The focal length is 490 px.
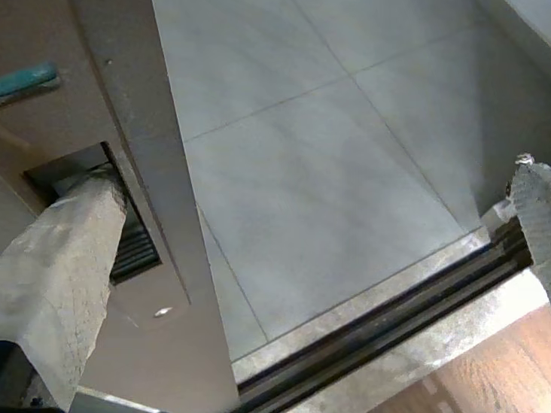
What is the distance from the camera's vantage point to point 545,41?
5.391ft

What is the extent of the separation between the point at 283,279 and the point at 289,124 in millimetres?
494

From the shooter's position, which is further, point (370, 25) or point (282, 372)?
point (370, 25)

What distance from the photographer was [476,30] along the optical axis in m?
1.696

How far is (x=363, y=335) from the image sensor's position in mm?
1222

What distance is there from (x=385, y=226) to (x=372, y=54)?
2.056 ft

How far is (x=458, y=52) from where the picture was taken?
5.422ft

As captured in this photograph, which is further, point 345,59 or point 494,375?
point 345,59

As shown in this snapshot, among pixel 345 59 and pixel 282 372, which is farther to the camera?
pixel 345 59

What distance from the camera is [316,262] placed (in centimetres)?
132.6

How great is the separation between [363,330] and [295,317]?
0.573ft

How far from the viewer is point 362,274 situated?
1.313 meters

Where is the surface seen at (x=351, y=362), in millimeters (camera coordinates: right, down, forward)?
(183, 377, 1181)

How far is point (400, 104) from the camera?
1.555m

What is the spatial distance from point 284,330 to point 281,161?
49.6 cm

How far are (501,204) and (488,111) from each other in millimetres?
414

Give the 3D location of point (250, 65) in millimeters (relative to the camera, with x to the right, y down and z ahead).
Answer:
(-82, -464, 1601)

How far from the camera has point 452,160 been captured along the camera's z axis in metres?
1.471

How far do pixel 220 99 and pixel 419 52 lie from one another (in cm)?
70.0

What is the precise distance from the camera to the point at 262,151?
4.812 feet

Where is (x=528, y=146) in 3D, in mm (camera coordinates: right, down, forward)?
(758, -181, 1452)
